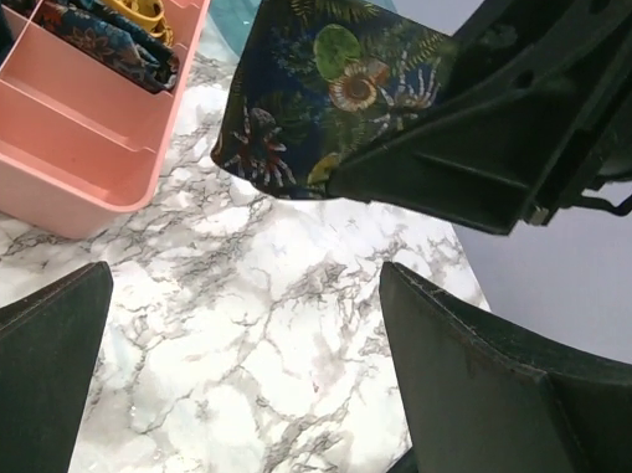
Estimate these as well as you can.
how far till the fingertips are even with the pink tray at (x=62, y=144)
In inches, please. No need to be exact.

8 inches.

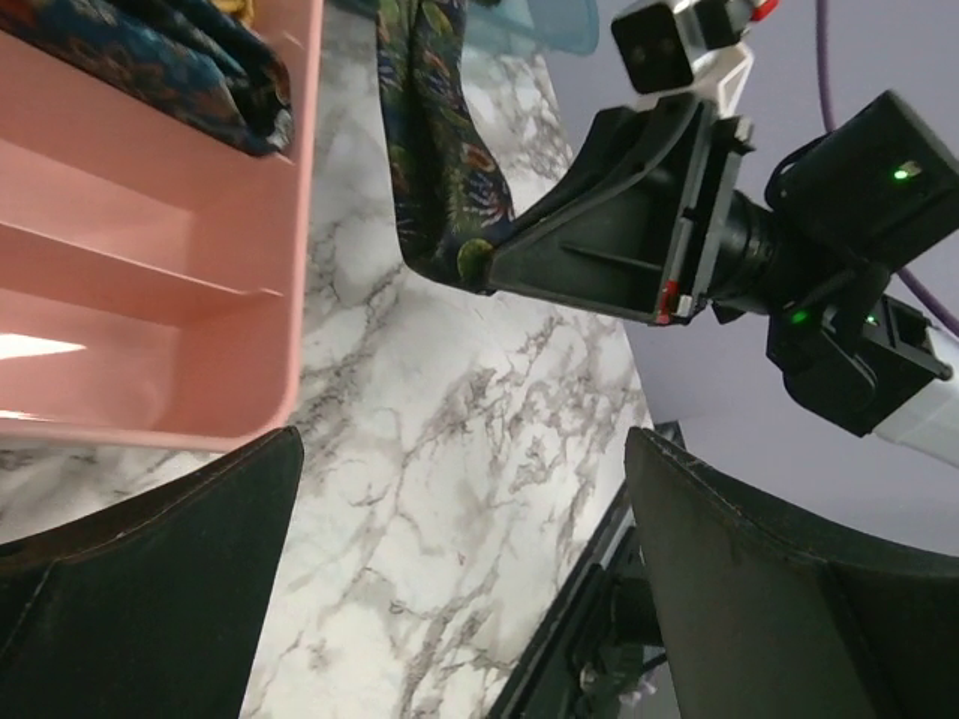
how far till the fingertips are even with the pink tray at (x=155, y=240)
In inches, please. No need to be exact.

5 inches.

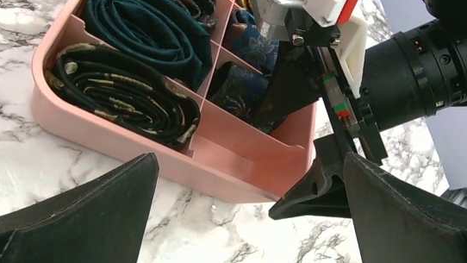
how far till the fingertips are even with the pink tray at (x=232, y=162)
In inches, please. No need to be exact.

5 inches.

